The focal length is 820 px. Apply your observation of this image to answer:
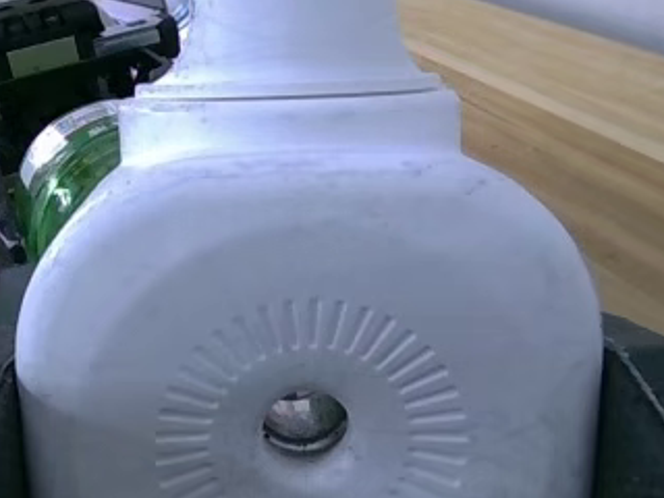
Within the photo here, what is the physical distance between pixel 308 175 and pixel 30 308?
29mm

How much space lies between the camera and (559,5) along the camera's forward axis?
53.8 centimetres

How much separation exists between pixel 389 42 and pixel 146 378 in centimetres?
3.9

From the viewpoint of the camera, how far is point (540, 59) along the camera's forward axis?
0.499 metres

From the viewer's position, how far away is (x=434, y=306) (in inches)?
2.98

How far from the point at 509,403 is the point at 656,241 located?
32.3 centimetres

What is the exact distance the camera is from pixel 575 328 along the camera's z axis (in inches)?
3.13

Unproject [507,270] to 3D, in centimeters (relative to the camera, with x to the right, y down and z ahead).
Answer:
(1.6, 0.2, 7.7)

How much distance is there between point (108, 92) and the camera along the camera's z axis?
0.219 metres

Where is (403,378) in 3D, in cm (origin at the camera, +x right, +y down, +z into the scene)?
(0.6, 1.2, 7.7)

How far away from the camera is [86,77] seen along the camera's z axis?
0.213 meters

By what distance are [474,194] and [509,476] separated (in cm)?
2.7

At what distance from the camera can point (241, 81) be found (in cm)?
7.7

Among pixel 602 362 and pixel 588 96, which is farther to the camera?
pixel 588 96

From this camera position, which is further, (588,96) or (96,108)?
(588,96)

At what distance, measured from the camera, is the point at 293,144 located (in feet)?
0.250

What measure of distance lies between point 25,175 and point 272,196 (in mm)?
110

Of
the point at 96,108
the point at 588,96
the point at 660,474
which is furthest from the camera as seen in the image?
the point at 588,96

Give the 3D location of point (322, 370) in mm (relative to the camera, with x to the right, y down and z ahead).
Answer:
(-1, 11, 76)

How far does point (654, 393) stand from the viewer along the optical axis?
0.250ft

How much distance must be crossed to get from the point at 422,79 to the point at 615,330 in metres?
0.032

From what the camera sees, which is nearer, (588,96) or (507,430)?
(507,430)

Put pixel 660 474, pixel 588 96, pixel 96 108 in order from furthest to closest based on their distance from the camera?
pixel 588 96
pixel 96 108
pixel 660 474
